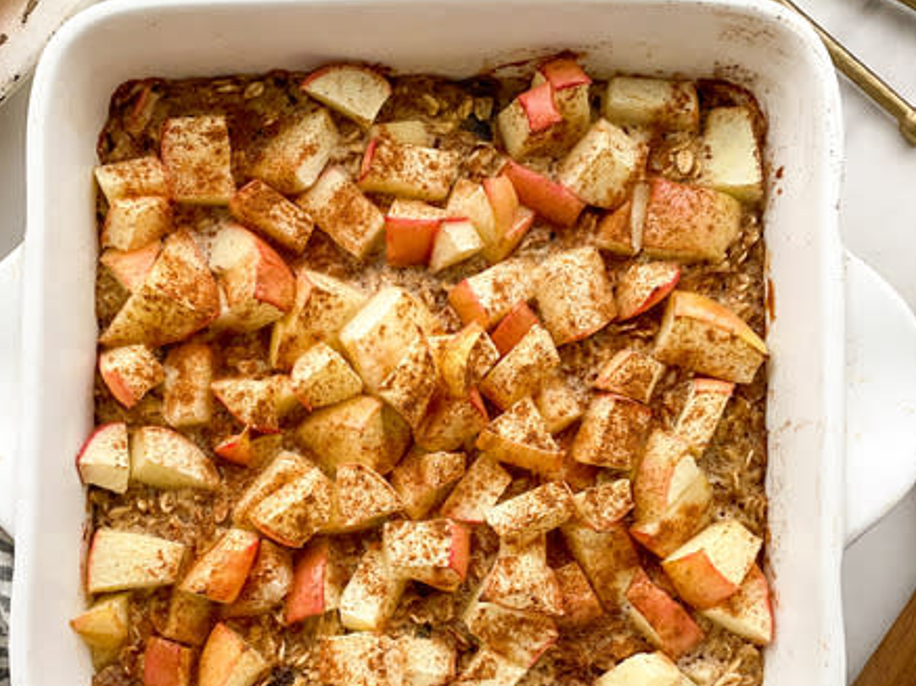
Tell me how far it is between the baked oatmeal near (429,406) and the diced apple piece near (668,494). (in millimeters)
72 millimeters.
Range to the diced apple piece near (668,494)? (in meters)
0.569 meters.
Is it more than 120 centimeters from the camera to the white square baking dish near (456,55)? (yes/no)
No.
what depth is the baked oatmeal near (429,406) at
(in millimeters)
580 millimeters.
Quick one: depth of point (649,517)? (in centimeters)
57.4 centimeters.
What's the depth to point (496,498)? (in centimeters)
57.8 centimeters.
